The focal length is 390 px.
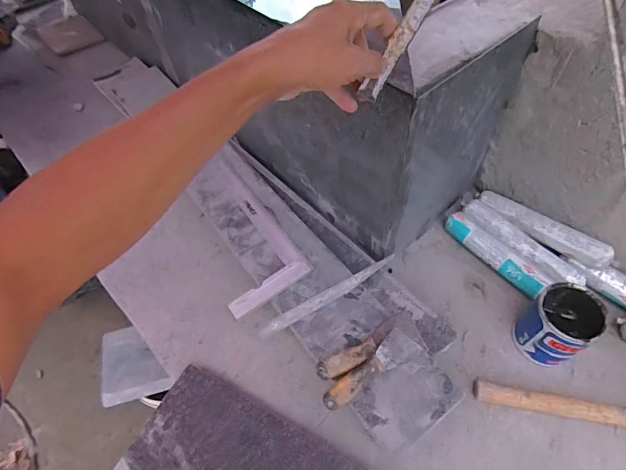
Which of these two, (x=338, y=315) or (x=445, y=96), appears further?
(x=338, y=315)

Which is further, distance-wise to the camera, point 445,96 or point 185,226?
point 185,226

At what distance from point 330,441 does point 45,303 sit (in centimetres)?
53.2

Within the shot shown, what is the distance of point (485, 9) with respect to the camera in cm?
65.0

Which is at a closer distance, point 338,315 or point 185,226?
point 338,315

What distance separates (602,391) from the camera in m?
0.67

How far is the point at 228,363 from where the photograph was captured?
729 mm

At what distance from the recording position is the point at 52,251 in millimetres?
253

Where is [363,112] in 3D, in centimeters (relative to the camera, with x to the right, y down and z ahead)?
(7.5, -18.1, 58.3)

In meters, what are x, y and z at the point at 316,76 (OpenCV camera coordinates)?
(0.003, -0.133, 0.332)

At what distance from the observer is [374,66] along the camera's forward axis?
367 mm

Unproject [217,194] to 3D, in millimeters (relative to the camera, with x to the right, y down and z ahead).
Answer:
(-207, -88, 858)

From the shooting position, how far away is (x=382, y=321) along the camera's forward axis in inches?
26.29

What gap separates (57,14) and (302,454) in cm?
180.8

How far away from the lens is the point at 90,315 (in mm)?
1648

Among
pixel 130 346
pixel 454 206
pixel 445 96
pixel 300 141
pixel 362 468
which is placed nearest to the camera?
pixel 445 96

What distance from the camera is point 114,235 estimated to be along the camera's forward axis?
292mm

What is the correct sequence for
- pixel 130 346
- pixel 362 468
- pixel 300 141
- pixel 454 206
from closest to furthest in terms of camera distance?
pixel 362 468 → pixel 300 141 → pixel 454 206 → pixel 130 346

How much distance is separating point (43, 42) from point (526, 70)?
151.7 centimetres

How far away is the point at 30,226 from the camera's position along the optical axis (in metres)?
0.24

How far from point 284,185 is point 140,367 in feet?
2.30

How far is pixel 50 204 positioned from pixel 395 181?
476 mm

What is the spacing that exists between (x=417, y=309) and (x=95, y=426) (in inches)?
53.67
